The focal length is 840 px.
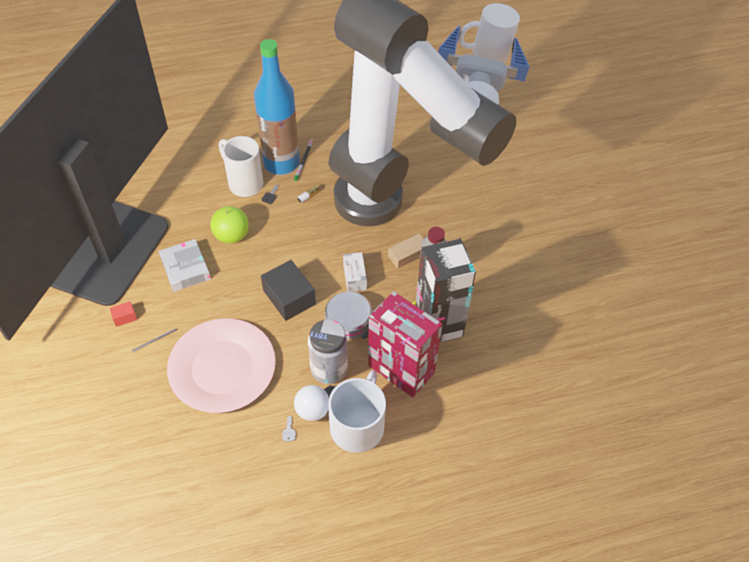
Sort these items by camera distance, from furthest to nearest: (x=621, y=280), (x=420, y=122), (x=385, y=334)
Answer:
(x=420, y=122), (x=621, y=280), (x=385, y=334)

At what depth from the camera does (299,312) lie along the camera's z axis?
1523 millimetres

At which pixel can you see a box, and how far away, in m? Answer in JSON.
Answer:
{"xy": [403, 343], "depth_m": 1.319}

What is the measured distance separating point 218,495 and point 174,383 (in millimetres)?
213

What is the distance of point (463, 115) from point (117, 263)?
69.6cm

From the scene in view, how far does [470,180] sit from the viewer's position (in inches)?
67.71

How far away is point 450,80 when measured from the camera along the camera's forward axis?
55.22 inches

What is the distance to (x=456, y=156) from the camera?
1.758 meters

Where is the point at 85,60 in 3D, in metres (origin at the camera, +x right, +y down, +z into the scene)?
(-0.465, -0.354, 1.347)

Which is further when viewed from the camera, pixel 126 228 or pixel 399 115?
pixel 399 115

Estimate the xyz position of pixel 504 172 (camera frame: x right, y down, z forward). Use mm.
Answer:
(269, -224, 1734)

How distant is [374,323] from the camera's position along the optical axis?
133.9cm

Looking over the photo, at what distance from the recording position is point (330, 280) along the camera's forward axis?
5.154ft

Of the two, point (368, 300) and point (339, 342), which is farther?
point (368, 300)

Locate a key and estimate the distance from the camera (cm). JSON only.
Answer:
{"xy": [270, 196], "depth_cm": 168.3}

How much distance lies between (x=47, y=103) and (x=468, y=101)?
67.8cm

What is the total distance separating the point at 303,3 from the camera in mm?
2042

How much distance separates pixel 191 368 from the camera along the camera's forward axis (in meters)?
1.455

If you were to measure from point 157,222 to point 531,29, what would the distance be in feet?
3.298
